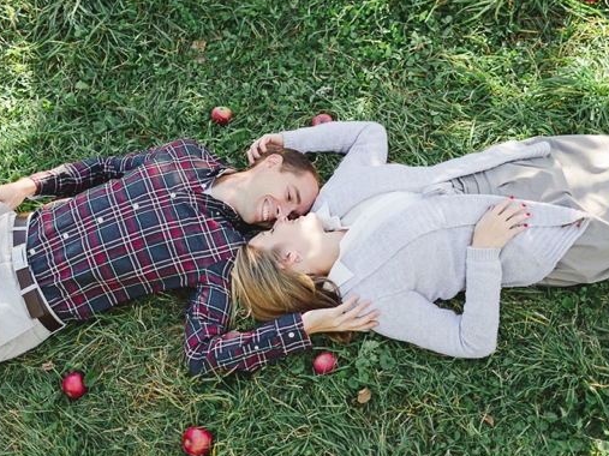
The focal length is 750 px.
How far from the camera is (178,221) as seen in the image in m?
4.11

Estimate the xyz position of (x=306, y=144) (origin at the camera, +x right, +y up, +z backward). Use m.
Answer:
(0.01, 0.51, -4.58)

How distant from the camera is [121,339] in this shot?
14.4 feet

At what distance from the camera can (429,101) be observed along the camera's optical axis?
4870 millimetres

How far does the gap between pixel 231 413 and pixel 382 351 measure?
909 millimetres

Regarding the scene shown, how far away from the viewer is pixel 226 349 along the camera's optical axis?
4.00 m

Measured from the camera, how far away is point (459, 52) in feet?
16.2

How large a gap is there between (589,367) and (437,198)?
1.26 meters

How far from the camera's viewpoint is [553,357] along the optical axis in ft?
13.8

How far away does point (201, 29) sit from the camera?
5051mm

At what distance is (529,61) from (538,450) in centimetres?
244

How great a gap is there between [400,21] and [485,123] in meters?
0.91

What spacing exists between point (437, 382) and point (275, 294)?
3.42 feet

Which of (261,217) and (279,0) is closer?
(261,217)

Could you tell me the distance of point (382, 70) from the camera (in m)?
4.96

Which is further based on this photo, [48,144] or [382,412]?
[48,144]

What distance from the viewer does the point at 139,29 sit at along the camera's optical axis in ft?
16.6

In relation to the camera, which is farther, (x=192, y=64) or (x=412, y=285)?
(x=192, y=64)

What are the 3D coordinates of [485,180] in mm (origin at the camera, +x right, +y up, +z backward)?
(1015, 267, -4210)

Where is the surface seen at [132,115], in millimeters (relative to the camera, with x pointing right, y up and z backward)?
(-1142, 747, -4924)

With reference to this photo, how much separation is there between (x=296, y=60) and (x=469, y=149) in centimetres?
129
